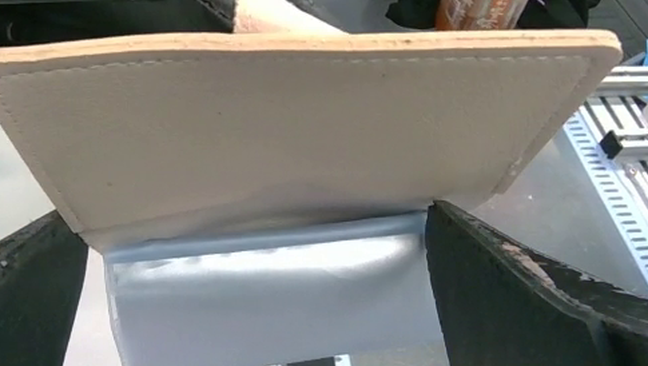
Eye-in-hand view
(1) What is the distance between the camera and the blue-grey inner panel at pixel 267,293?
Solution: Approximately 141 millimeters.
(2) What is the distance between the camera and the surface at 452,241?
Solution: Approximately 129 millimeters.
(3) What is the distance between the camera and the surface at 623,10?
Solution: Approximately 2500 millimeters.
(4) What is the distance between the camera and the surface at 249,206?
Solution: Approximately 127 millimeters.
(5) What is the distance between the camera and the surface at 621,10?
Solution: Approximately 2500 millimeters.
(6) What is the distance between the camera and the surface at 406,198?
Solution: Approximately 136 millimeters.
